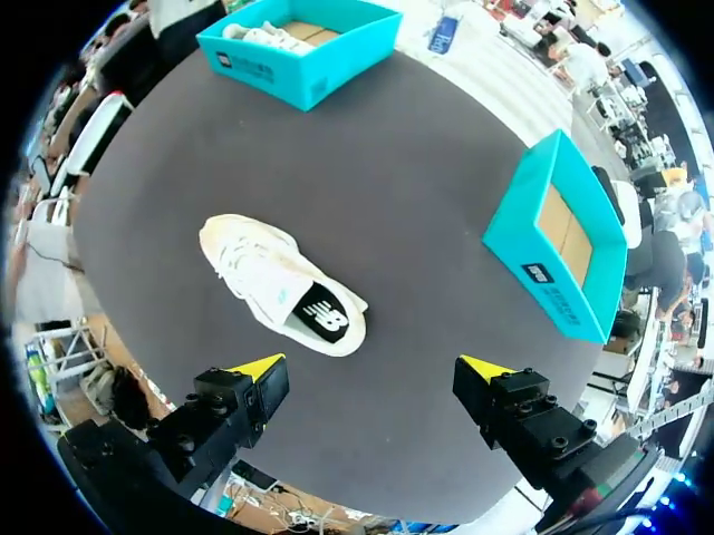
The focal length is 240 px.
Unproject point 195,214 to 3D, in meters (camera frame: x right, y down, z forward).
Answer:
(-0.317, -0.107, 0.324)

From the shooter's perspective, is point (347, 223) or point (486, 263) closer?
point (347, 223)

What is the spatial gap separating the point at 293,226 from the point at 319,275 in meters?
0.123

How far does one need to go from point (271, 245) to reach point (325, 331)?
0.137 m

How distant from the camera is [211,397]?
0.197 ft

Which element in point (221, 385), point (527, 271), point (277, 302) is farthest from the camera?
point (527, 271)

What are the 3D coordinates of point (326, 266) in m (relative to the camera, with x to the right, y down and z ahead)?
(-0.072, -0.011, 0.360)

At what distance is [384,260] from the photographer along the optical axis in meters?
0.373

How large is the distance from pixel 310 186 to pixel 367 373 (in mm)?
323

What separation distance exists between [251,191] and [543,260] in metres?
0.494

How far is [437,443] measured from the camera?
37.8 centimetres

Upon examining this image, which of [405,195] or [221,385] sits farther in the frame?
[405,195]

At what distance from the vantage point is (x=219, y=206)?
332mm

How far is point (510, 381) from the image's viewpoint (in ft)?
0.218

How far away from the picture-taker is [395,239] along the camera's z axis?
37.8 cm

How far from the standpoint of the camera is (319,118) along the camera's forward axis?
363 mm

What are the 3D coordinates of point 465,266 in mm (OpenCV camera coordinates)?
(166, -13, 396)

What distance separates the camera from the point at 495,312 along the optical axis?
0.404m

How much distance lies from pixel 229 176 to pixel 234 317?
0.246 metres

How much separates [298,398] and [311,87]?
53.8 cm

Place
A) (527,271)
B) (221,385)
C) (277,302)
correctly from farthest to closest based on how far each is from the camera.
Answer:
(527,271)
(277,302)
(221,385)

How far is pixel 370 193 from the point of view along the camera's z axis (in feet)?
1.225

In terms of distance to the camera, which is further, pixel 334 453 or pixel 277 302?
pixel 334 453
